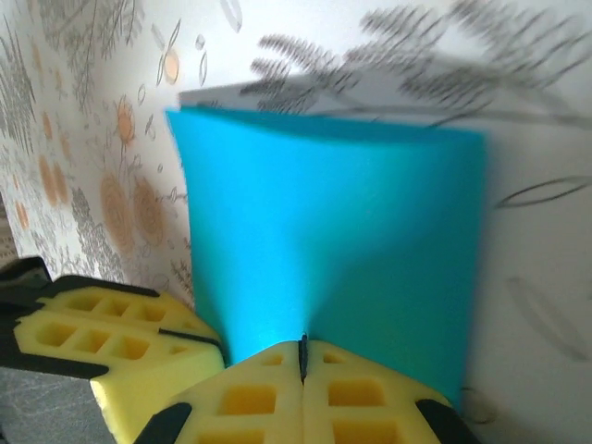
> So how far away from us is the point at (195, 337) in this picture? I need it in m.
0.124 m.
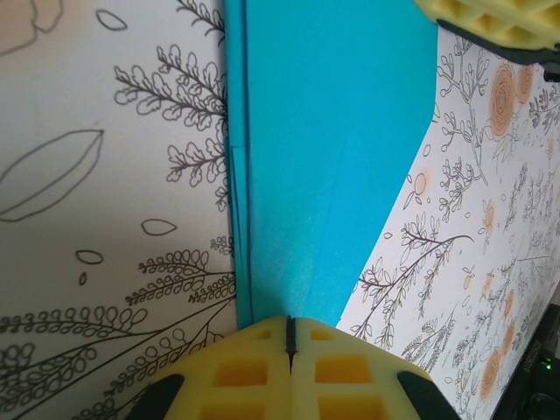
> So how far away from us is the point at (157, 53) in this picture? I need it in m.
0.062 m.
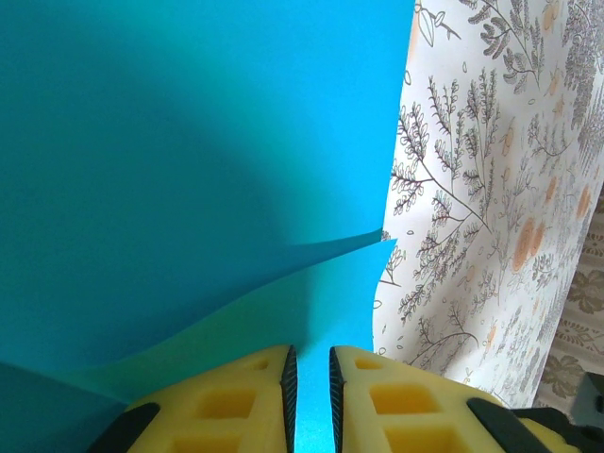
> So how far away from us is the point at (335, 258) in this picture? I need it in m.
0.098 m.
